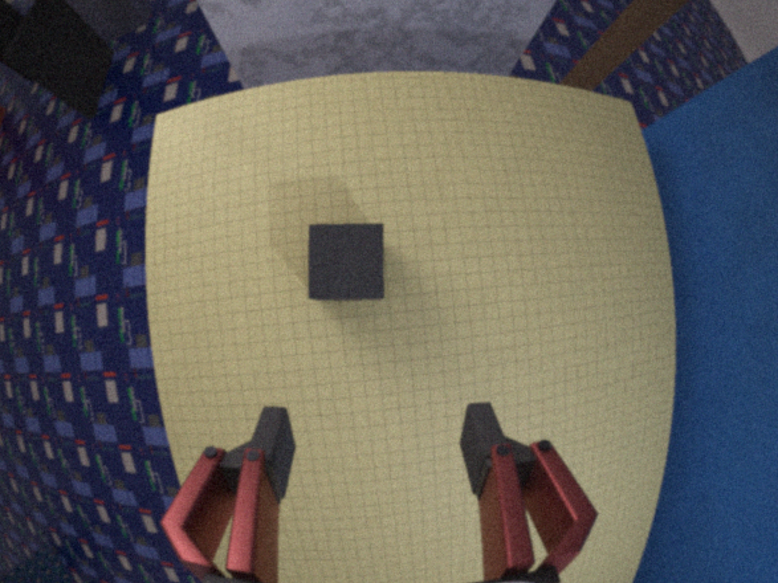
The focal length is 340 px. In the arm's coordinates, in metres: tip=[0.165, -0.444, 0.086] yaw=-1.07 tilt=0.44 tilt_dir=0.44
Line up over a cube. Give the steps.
Cube: at (346, 263)
Spot straight below the gripper: (370, 359)
Error right in the image ~ -0.017 m
Error up in the image ~ 0.080 m
Image right, in the arm's axes = (cos(yaw), sin(yaw)) = (cos(-1.07), sin(-1.07)) = (0.480, -0.877)
Image up, in the arm's axes = (-sin(yaw), cos(yaw)) = (0.877, 0.480)
Move = error right * image right + error up * image up = -0.017 * (0.480, -0.877) + 0.080 * (0.877, 0.480) = (0.062, 0.053) m
Target = tip + move = (0.165, -0.444) + (0.062, 0.053) = (0.227, -0.391) m
Length of the move = sqrt(0.062**2 + 0.053**2) = 0.082 m
Lined up before the move (within 0.02 m)? 0.082 >= 0.02, so no
